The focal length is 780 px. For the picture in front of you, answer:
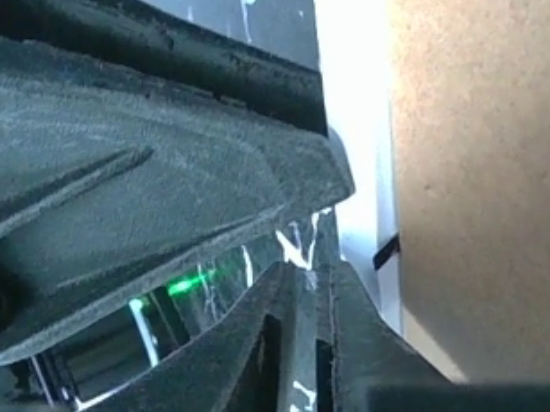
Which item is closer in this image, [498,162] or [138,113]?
[498,162]

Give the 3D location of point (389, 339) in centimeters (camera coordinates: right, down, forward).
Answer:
(1.5, 1.7, 9.9)

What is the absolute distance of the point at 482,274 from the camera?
11.9 cm

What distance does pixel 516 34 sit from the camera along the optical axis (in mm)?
94

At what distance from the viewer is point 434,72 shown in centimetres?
11.2

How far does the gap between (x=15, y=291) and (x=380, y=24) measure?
9.1cm

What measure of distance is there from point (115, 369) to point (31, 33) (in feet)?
1.15

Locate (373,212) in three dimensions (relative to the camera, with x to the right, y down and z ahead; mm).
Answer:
(18, 1, 138)

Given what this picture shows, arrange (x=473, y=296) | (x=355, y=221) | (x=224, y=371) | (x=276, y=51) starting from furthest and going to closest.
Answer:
1. (x=276, y=51)
2. (x=355, y=221)
3. (x=473, y=296)
4. (x=224, y=371)

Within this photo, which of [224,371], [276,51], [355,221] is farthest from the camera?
[276,51]

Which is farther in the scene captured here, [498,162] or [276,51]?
[276,51]

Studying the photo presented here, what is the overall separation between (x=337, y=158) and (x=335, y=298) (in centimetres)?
2.8

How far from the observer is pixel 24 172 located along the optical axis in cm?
14.5

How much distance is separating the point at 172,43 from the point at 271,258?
0.11 metres

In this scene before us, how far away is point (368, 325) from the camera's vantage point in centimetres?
10.5

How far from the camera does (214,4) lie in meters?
0.21

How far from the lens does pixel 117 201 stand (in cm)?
14.7

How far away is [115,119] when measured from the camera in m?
0.14

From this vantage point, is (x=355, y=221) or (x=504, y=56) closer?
(x=504, y=56)

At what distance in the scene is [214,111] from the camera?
135mm

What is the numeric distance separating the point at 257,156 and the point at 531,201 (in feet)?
0.17

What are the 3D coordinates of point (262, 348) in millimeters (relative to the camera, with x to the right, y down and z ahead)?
(-1, 19, 108)
